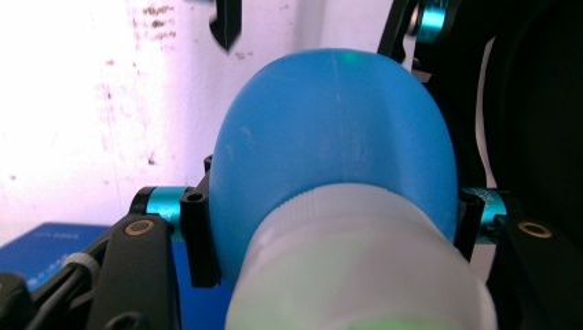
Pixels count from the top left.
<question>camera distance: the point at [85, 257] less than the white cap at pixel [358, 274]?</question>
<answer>Nope</answer>
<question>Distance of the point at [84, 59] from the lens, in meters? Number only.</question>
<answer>0.284</answer>
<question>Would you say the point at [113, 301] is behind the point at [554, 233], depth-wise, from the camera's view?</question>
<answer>Nope</answer>
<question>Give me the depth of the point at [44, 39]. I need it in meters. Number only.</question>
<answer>0.278</answer>
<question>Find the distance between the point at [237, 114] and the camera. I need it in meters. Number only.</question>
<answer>0.093</answer>
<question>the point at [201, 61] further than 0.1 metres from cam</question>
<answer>Yep</answer>
